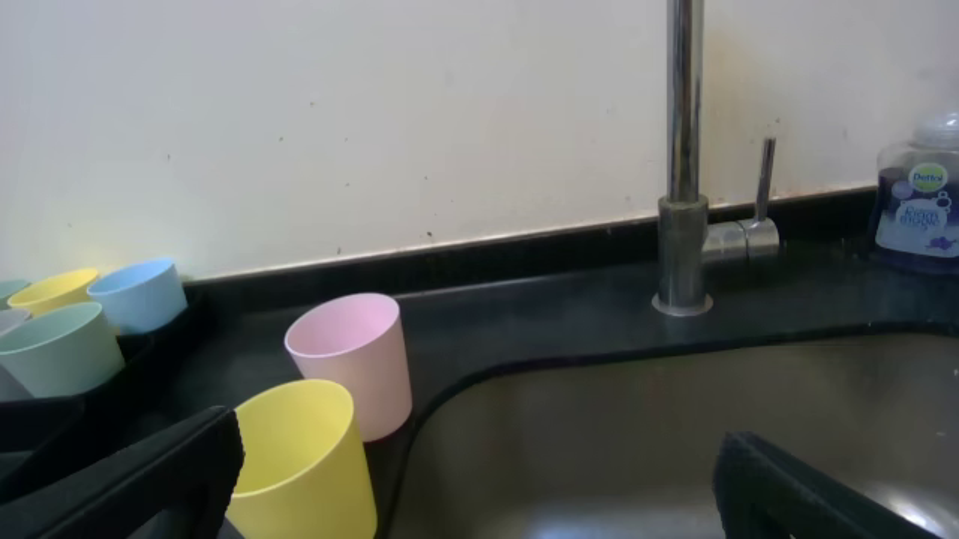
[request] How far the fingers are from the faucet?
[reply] 12.7 in
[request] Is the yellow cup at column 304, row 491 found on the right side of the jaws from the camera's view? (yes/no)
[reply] no
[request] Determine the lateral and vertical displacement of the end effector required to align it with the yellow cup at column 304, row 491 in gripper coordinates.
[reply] left by 3.0 in, down by 4.2 in
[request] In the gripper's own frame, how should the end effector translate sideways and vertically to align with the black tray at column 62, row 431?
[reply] left by 11.6 in, down by 7.2 in
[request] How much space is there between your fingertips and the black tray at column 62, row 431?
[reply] 15.3 in
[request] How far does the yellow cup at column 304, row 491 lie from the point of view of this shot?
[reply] 8.3 in
